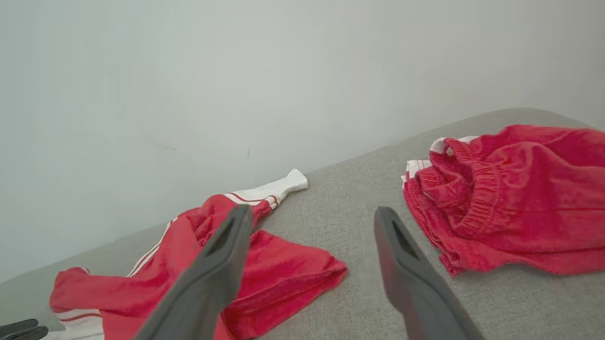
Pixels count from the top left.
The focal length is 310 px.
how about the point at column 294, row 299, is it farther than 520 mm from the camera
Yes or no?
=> no
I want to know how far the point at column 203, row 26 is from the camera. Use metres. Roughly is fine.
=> I'd estimate 0.53 m.
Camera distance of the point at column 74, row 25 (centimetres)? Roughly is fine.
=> The point at column 74, row 25 sits about 53 cm away.
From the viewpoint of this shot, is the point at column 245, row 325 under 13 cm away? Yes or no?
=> no
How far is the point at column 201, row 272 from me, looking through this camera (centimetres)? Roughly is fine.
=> 8 cm from the camera.
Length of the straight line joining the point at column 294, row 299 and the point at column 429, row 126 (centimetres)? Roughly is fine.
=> I'd say 49 cm.
